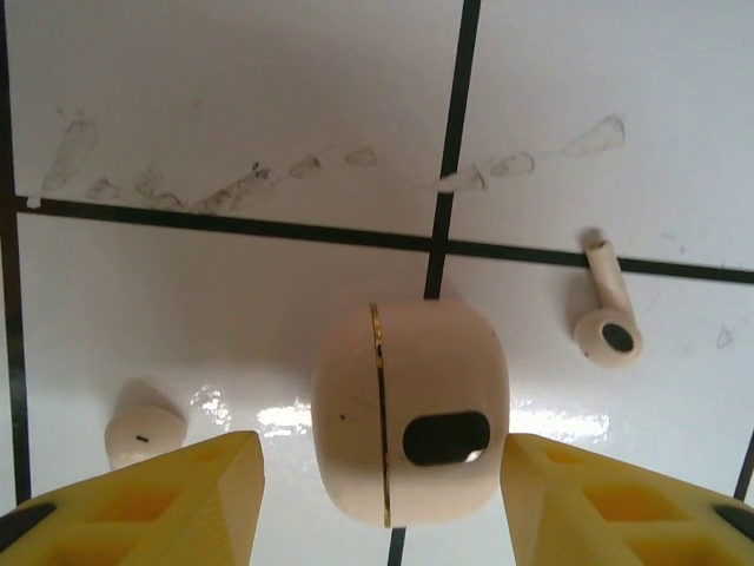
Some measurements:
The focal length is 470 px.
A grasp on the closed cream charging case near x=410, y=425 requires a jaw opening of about 4.3 cm.
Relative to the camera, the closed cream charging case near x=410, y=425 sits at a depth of 9.6 cm.
